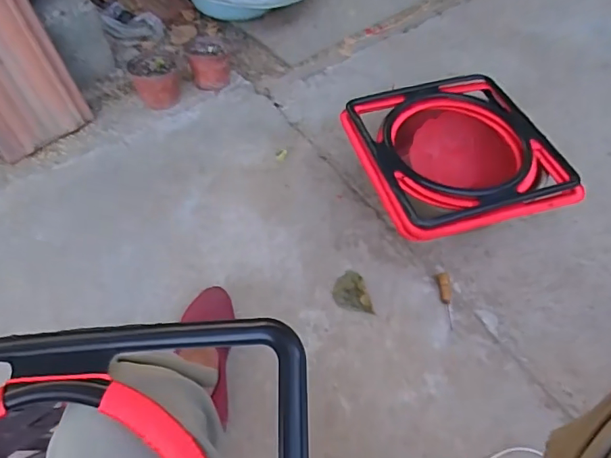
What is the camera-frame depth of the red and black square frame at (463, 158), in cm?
90.5
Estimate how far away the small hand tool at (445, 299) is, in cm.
86.0
